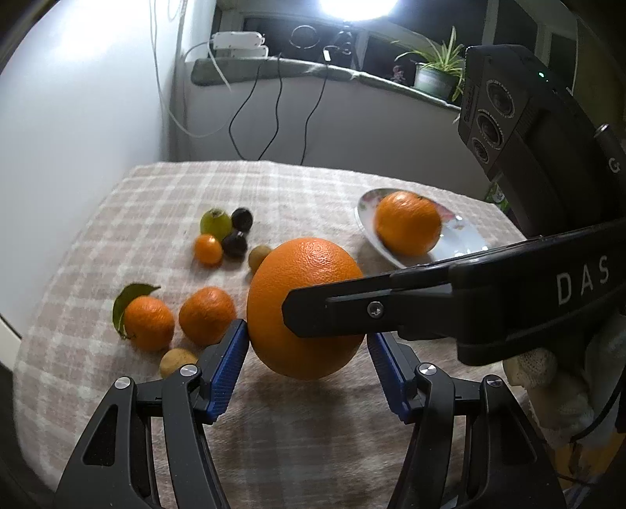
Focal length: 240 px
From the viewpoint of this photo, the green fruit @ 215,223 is 0.21 m away.
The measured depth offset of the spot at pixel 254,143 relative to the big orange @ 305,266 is 0.47 m.
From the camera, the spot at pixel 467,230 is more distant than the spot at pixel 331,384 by 0.13 m.
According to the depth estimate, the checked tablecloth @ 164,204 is 0.25 m from the camera.
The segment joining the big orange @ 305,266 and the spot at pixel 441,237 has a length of 0.25 m.
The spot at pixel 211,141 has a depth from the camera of 0.56 m.
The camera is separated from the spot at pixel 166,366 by 0.11 m.
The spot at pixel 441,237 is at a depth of 0.28 m.
